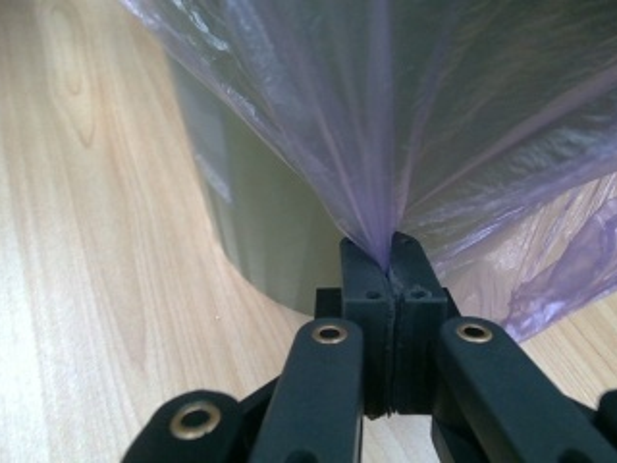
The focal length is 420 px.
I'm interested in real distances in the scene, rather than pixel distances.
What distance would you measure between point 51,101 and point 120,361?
18.4 cm

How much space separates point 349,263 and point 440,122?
0.036 metres

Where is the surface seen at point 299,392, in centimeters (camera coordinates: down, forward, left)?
(2.2, 5.6, 0.1)

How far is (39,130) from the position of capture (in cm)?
26.6

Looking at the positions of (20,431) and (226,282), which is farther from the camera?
(226,282)

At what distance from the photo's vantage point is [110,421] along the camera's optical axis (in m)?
0.182

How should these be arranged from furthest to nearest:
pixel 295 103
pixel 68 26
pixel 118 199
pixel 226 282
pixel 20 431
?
pixel 68 26 > pixel 118 199 > pixel 226 282 > pixel 20 431 > pixel 295 103

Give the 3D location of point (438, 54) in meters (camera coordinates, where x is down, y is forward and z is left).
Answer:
(-0.035, 0.080, -0.026)

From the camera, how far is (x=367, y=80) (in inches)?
3.27

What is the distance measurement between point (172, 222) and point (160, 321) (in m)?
0.058

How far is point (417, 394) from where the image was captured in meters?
0.080

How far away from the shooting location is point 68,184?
246mm

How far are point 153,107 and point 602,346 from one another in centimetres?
31.8

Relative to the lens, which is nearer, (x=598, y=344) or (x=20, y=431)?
(x=20, y=431)

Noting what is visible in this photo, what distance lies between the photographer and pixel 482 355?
0.204 ft

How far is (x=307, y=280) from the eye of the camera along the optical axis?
0.182 metres

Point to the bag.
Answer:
(511, 116)

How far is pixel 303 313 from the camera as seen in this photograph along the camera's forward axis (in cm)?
21.5
